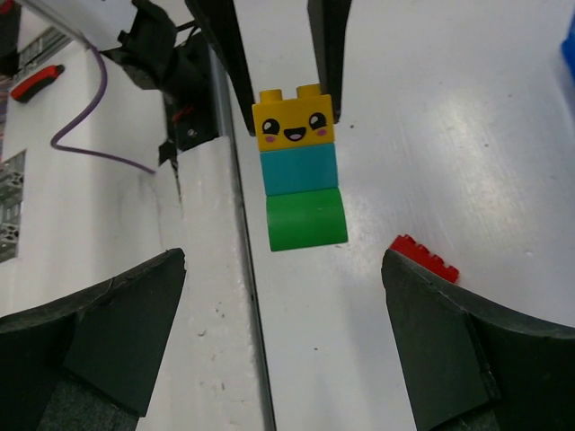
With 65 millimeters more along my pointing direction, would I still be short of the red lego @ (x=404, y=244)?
Yes.
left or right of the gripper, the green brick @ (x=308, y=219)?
Easy: right.
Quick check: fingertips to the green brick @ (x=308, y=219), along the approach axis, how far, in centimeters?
The green brick @ (x=308, y=219) is 0.8 centimeters ahead.
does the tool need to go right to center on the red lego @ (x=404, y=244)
Yes.
